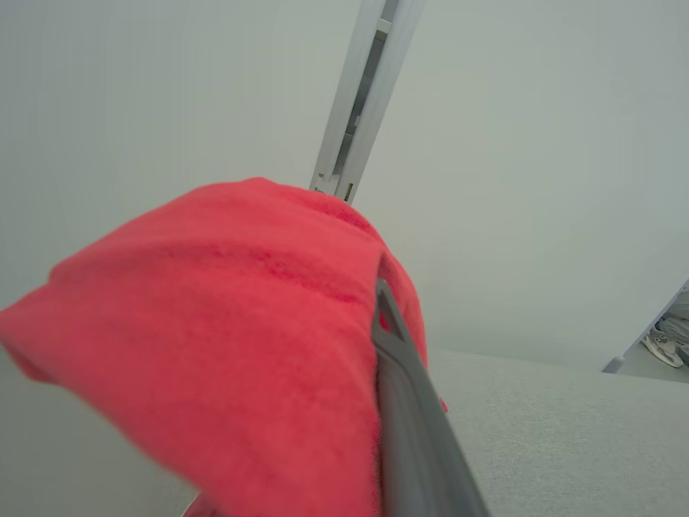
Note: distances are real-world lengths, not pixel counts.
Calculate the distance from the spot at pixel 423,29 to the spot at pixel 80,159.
56.9 cm
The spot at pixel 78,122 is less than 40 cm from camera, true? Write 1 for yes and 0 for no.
0
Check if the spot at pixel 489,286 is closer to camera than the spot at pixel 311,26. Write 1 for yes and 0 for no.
0
